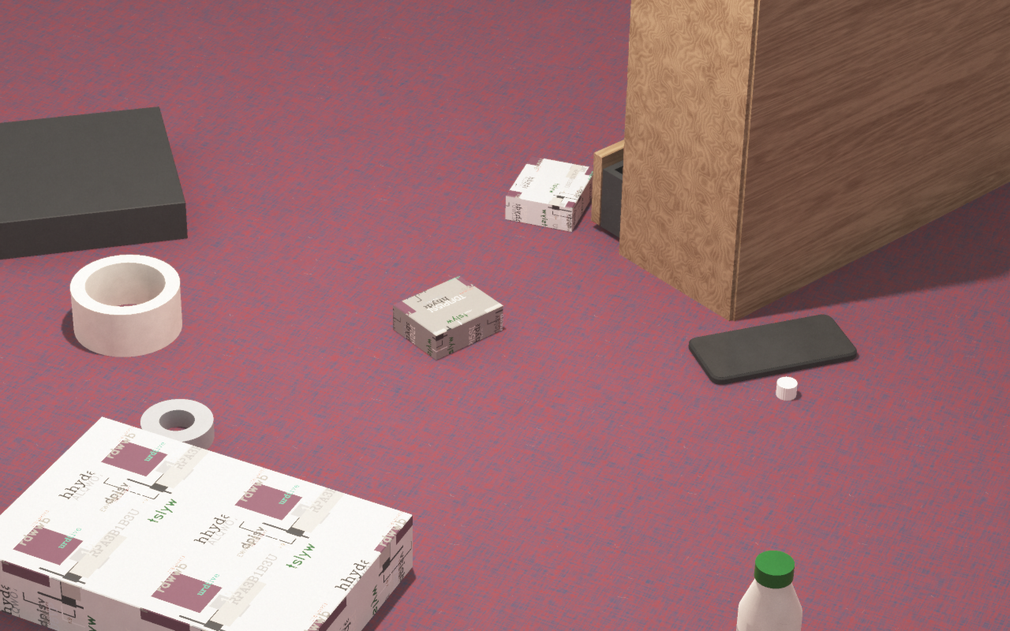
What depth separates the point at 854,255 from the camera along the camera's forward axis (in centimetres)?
264.5

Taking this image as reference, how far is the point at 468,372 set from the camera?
2477 millimetres

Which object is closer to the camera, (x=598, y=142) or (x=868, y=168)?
(x=868, y=168)

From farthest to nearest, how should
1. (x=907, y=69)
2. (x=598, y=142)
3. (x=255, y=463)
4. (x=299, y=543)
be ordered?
(x=598, y=142)
(x=907, y=69)
(x=255, y=463)
(x=299, y=543)

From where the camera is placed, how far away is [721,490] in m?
2.34

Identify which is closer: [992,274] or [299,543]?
[299,543]

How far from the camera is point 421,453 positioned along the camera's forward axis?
7.781ft

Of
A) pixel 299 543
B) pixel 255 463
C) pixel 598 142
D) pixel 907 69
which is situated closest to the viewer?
pixel 299 543

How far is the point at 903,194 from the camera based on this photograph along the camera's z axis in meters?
2.65

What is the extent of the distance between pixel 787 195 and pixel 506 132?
42.8 cm

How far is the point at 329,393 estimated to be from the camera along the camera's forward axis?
244.6 centimetres

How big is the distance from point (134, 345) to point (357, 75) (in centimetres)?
57.9

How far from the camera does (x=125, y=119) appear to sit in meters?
2.77

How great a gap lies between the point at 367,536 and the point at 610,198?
597 millimetres

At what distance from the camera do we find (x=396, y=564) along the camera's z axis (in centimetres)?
220.4

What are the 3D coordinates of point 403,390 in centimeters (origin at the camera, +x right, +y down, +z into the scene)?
(-9.4, 7.0, 245.1)

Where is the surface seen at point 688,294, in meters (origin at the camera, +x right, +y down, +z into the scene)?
(0.179, -0.020, 2.589)

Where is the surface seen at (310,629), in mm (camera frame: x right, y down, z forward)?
(-153, 247, 2086)

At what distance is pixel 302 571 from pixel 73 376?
0.42 m

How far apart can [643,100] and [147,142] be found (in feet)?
1.77

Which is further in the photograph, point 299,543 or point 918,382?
point 918,382

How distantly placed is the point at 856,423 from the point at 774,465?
0.342 feet

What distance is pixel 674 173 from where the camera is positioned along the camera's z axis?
2.54 m
